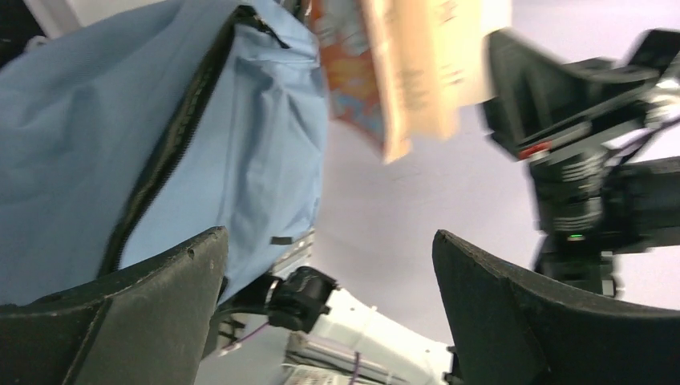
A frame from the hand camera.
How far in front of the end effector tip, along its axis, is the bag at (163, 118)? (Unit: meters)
Estimated 0.076 meters.
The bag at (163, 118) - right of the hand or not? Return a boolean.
false
